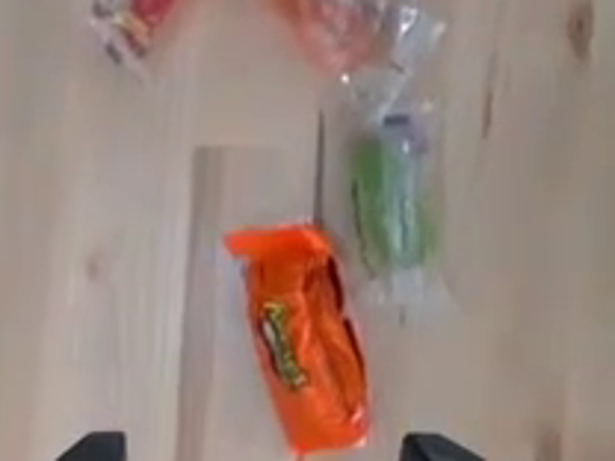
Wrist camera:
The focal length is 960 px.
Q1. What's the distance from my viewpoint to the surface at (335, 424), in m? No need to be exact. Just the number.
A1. 0.32

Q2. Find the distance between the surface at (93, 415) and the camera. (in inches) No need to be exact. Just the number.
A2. 13

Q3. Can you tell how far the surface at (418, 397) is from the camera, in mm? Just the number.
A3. 329

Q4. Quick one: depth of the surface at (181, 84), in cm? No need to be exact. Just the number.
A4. 35

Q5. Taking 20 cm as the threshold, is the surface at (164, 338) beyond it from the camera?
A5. Yep

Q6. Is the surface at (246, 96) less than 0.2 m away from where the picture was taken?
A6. Nope

